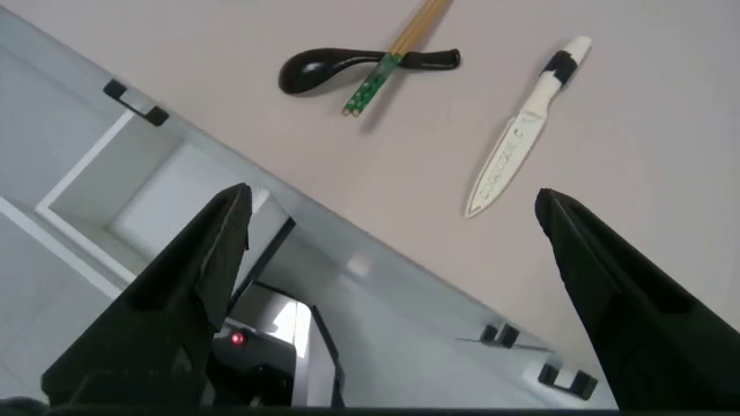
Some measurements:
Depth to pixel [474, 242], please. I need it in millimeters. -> about 334 mm
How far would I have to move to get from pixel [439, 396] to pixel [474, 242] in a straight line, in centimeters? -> about 82.6 cm
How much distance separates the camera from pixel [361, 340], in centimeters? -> about 104.9 cm
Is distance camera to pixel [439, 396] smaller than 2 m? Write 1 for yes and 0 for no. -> 1
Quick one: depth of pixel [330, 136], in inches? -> about 14.5 in
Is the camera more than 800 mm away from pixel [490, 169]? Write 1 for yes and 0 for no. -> 0
